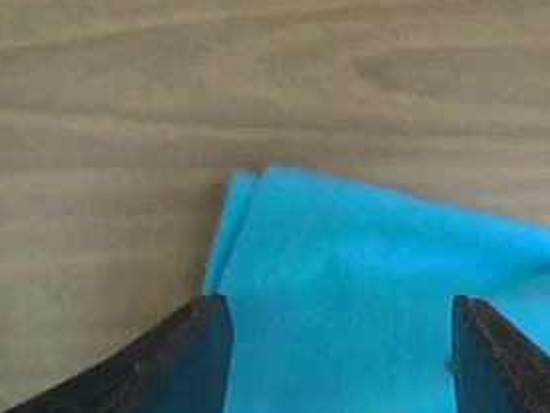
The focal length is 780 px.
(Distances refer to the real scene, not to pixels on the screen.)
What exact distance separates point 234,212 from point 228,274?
16mm

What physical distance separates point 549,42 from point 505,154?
0.04 m

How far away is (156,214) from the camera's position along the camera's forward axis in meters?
0.20

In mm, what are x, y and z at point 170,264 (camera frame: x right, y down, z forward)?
(-26, 15, 205)

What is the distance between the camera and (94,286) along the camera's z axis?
7.97 inches

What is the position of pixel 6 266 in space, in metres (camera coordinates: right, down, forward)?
(-0.066, 0.015, 0.201)

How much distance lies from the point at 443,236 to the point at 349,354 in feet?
0.13

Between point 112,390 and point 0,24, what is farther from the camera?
point 0,24

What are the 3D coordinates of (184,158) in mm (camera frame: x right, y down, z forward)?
(-23, -12, 206)

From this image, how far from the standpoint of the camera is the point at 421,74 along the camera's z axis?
0.702 ft

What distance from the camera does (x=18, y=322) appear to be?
0.658 ft

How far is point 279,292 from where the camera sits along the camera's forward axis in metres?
0.20

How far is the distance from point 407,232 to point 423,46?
0.172ft

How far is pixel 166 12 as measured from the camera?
8.19 inches

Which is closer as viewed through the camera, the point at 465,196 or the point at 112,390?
the point at 112,390

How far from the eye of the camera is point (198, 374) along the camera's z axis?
0.14 m

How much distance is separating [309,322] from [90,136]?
0.239 ft

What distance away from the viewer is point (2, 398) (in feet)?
0.65

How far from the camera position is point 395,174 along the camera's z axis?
211 millimetres

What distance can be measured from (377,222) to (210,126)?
1.98 inches

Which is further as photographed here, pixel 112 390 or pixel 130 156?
pixel 130 156
